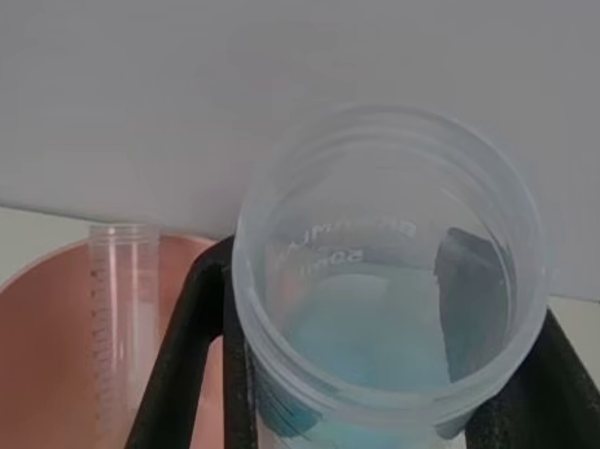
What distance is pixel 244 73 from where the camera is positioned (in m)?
0.397

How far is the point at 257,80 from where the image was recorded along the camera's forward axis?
39.8 centimetres

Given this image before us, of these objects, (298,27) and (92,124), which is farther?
(92,124)

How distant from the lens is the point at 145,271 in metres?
0.373

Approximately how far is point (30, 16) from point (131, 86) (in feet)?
0.182

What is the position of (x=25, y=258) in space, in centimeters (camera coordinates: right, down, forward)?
(-15.7, 2.0, 47.4)

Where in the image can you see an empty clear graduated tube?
[119, 322]

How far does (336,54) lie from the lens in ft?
1.251

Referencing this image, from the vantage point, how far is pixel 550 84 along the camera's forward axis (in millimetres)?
373

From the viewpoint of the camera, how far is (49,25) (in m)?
0.393

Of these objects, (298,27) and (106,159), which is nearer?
(298,27)

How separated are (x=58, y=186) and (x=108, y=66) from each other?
0.327 ft

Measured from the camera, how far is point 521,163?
0.409m

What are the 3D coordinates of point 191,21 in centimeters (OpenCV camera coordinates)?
(-4.9, -9.0, 38.0)

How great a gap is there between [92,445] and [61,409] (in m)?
0.023

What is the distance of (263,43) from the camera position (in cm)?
38.3

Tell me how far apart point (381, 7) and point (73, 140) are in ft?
0.603
